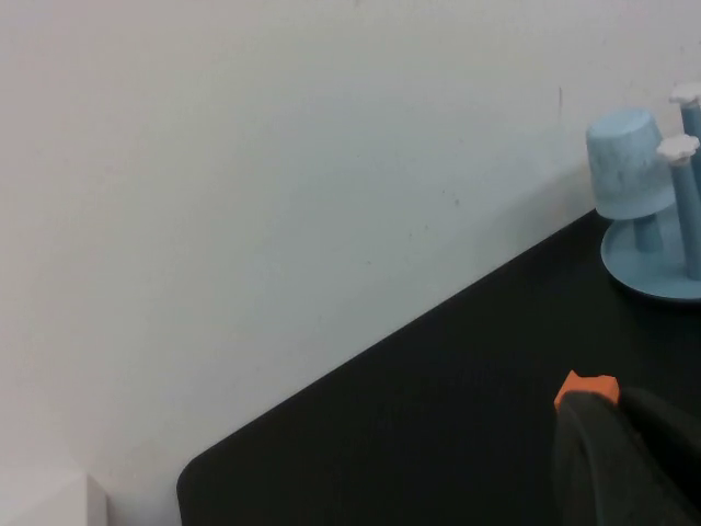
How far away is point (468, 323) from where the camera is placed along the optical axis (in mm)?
737

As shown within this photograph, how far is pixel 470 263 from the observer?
0.784m

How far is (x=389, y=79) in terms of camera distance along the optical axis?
2.173 feet

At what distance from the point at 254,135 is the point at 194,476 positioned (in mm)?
373

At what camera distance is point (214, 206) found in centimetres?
64.2

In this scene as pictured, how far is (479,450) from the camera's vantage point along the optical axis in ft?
1.910

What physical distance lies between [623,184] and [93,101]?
47.6cm

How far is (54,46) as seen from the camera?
54.8 cm

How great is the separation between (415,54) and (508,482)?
41.0cm

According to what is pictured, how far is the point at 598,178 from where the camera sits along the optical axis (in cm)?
63.5

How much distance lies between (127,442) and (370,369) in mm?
268

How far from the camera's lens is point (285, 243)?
685 millimetres

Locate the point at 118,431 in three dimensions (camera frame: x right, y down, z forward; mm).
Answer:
(-242, 167, 692)

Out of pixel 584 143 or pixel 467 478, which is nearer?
pixel 467 478

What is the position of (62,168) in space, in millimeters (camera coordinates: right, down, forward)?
(-252, -88, 583)

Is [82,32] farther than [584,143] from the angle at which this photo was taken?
No

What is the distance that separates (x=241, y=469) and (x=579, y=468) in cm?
64.6

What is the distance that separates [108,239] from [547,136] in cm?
48.4

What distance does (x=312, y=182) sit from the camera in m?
0.671

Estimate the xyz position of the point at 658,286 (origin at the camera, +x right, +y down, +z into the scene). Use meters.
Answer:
(0.292, 0.017, 0.644)
